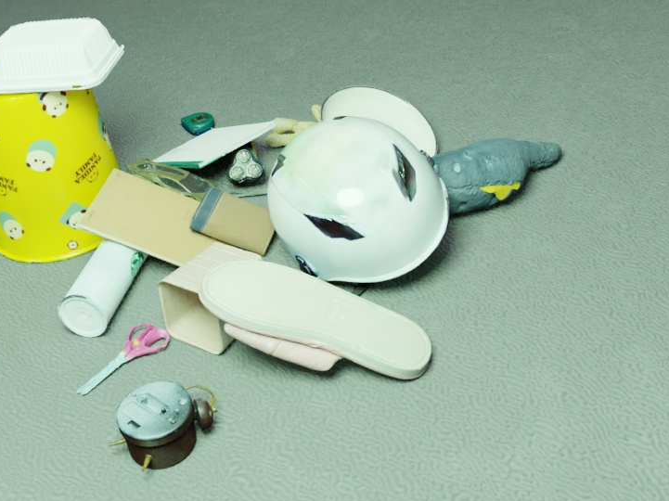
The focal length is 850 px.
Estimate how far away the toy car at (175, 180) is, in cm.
131.4
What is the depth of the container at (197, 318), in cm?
106.0
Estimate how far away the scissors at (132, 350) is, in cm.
104.0
